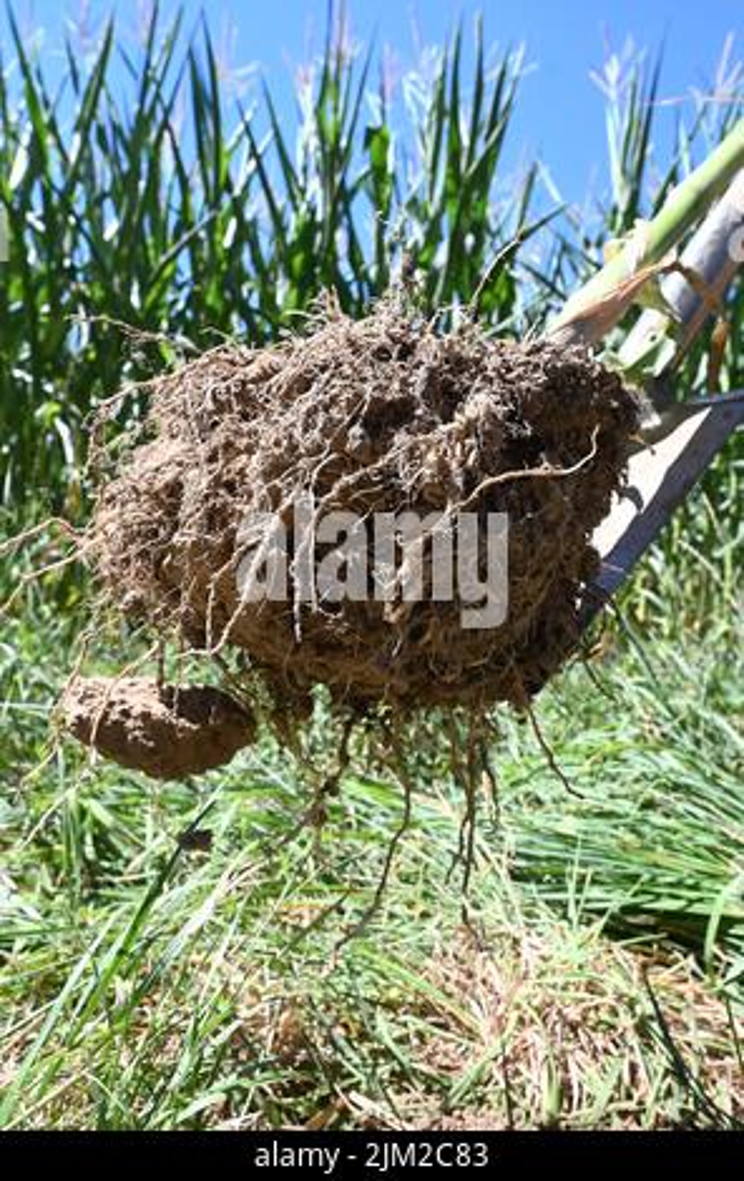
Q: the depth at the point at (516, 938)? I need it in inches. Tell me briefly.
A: The point at (516, 938) sits about 54.6 in away.
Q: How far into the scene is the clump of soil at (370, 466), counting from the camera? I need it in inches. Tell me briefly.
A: Depth: 40.7 in.
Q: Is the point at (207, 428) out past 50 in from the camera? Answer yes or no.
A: No.
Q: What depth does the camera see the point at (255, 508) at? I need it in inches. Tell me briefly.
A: About 41.1 in.
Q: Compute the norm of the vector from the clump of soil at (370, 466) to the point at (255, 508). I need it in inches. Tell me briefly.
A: Looks like 2.1 in.
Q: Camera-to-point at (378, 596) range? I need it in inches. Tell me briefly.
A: I'd say 40.7 in.
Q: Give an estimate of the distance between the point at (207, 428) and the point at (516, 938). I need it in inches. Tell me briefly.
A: About 17.1 in, straight-line.
